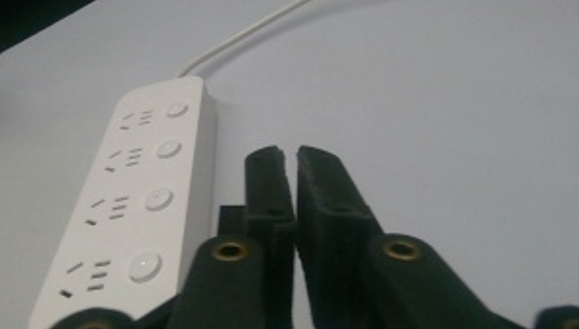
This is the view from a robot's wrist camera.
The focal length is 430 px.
Between the point at (540,245) and the point at (38,132), which is further from where the shot was taken?
Answer: the point at (38,132)
Which is nearer to us in this shot, the point at (378,245) or the strip at pixel (132,200)?
Answer: the point at (378,245)
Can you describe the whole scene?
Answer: A white power strip with a row of outlets and round buttons lies on the left side of a plain, pale surface, with its cord running off toward the top. A dark two-fingered gripper with brass-coloured fittings reaches in from the bottom, its fingers close together. The top left corner is dark.
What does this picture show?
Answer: A dark robot gripper is in front of a white power strip lying on a pale surface.
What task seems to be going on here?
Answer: Possibly pressing a power strip's buttons
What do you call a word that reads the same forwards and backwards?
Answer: A palindrome
